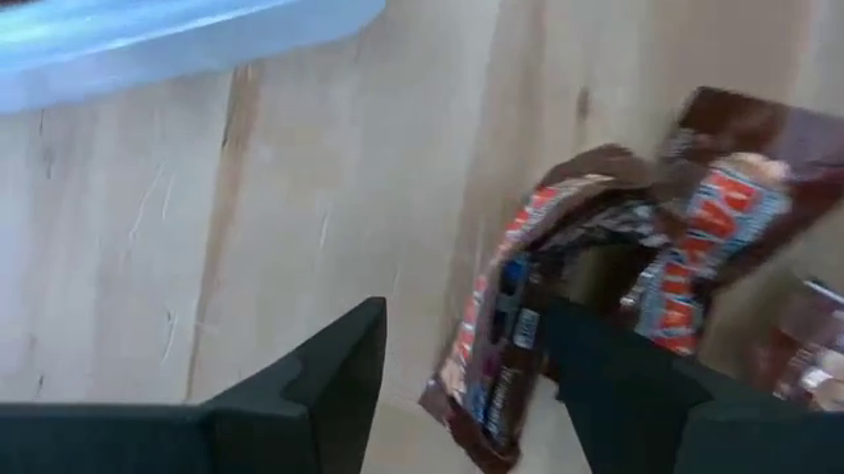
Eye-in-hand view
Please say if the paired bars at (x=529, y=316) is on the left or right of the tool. right
